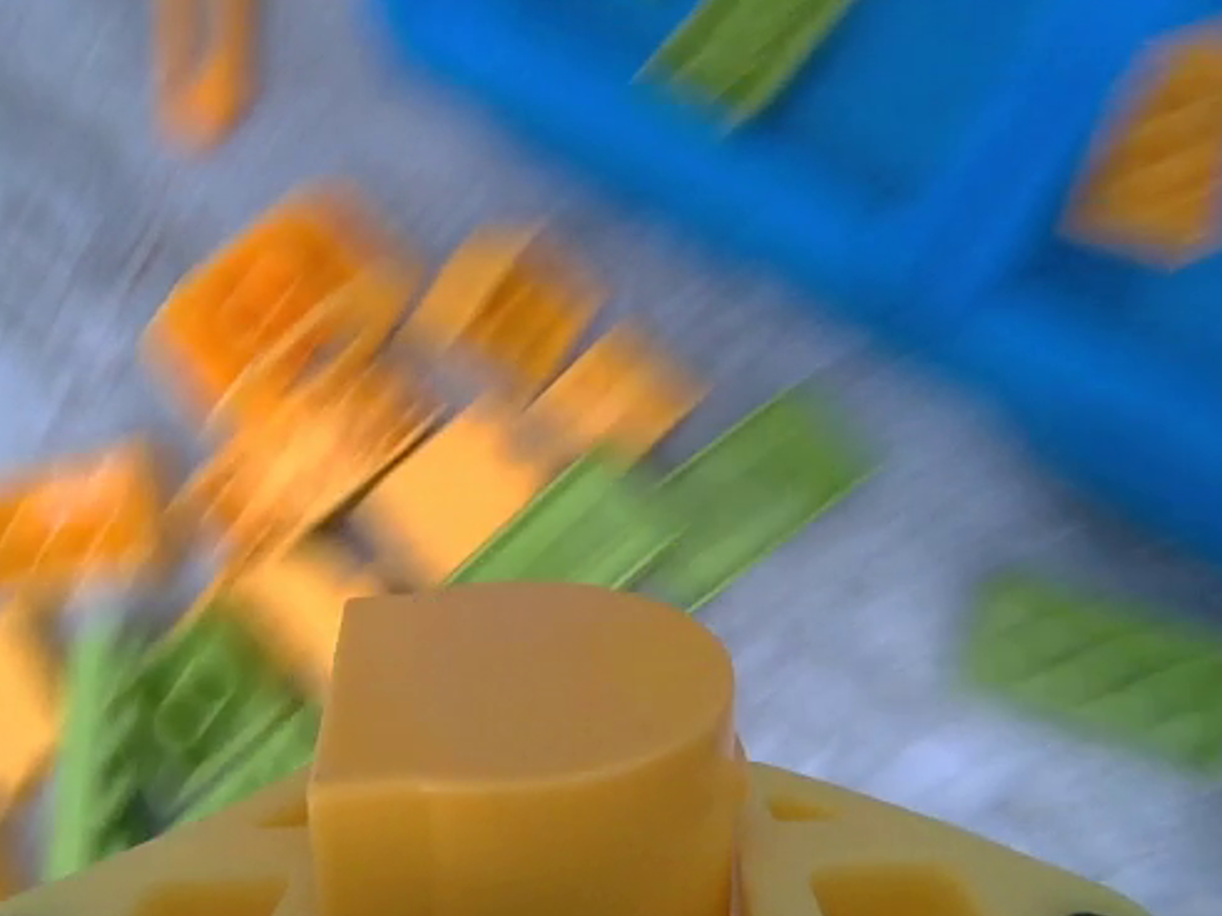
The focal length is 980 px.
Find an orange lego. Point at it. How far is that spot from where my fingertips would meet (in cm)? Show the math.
Where the fingertips would meet: pixel (546, 812), depth ~ 9.3 cm
Orange lego: pixel (65, 523), depth ~ 25.5 cm
Forward = object depth - fingertip depth = 25.5 - 9.3 = 16.2 cm
Right of the fingertips ~ -12.5 cm
Down from the fingertips ~ -1.4 cm
Distance = sqrt(forward**2 + right**2 + down**2) = sqrt(16.2**2 + (-12.5)**2 + (-1.4)**2) = 20.5 cm
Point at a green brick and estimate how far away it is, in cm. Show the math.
Position in the image: (1148, 680)
Opposite edges: (1093, 732), (1135, 607)
Span in pixels = sqrt((1135 - 1093)**2 + (732 - 607)**2) = 132 px
Real span ~ 3.2 cm
Distance = focal length * real span / span in pixels = 980 * 3.2 / 132 = 23.8 cm
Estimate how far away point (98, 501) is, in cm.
25.5
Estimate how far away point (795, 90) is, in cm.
28.4
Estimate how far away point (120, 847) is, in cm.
23.2
